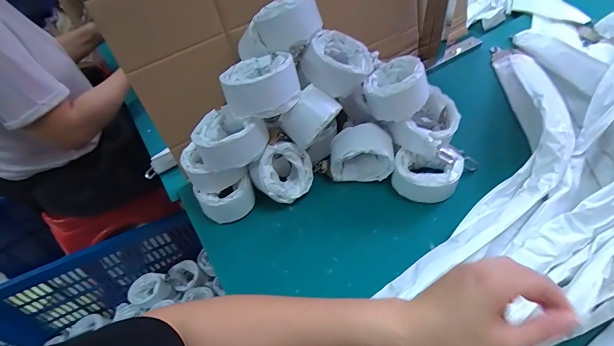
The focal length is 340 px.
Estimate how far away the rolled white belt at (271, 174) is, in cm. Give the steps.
Edges: (249, 172), (312, 172)
Physical size ≈ 9.7 cm
Size in pixels = 312 - 249 = 63 px
Depth = focal length * physical size / size in pixels = 340 * 9.7 / 63 = 52.3 cm
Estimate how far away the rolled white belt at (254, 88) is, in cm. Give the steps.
Edges: (224, 95), (297, 75)
Physical size ≈ 9.9 cm
Size in pixels = sqrt((297 - 224)^2 + (95 - 75)^2) = 76 px
Depth = focal length * physical size / size in pixels = 340 * 9.9 / 76 = 44.3 cm
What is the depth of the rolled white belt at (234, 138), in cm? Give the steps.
Edges: (190, 137), (269, 137)
Physical size ≈ 10.7 cm
Size in pixels = 269 - 190 = 79 px
Depth = focal length * physical size / size in pixels = 340 * 10.7 / 79 = 46.1 cm
